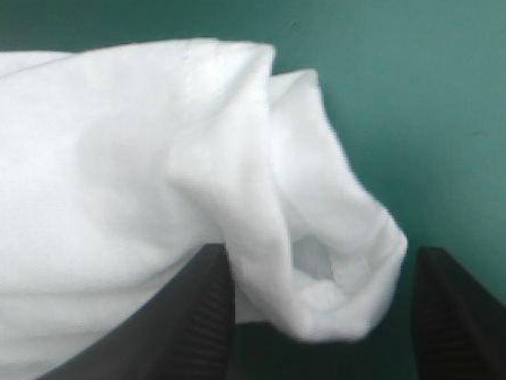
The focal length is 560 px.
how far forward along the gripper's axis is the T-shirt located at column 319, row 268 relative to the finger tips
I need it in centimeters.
0.8 cm

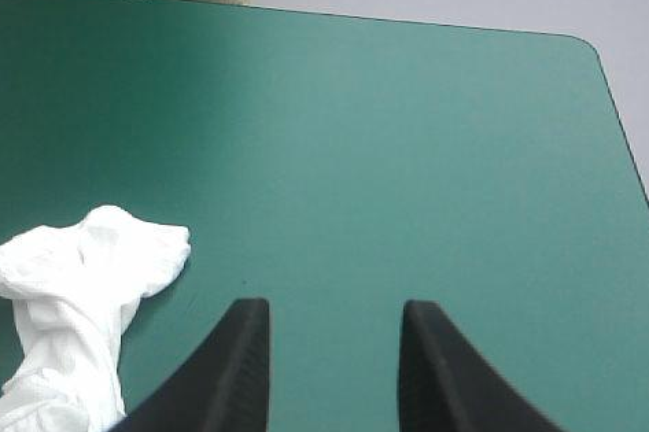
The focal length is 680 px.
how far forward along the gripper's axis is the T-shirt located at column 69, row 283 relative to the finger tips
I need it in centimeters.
29.8 cm

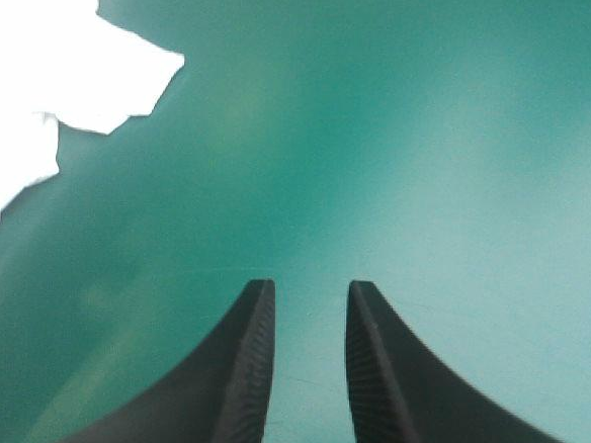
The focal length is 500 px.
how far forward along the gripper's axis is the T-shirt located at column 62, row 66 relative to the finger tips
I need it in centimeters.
33.4 cm

